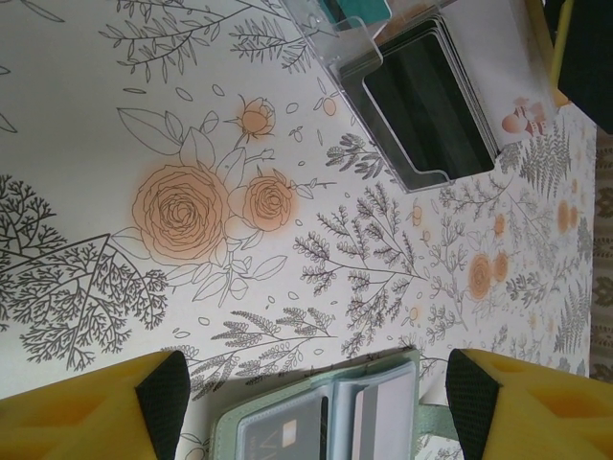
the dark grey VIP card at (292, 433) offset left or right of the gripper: 1 cm to the left
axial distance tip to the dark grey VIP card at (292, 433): 5 cm
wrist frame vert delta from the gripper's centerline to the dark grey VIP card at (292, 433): 9 cm down
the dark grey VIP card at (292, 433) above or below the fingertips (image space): below
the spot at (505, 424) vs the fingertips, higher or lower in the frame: lower
